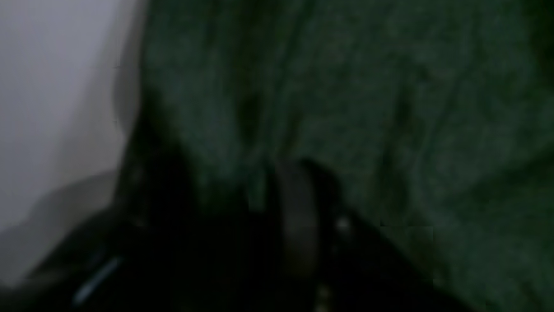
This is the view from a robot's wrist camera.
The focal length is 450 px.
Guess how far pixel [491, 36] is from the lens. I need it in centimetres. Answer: Roughly 15.2 cm.
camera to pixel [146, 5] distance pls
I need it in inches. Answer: 4.6 in or so.
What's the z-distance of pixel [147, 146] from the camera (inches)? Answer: Somewhere near 4.4 in.
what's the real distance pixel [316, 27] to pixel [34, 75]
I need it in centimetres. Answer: The distance is about 7.4 cm.
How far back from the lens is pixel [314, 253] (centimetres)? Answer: Around 8.5 cm.
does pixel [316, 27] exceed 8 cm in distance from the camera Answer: yes
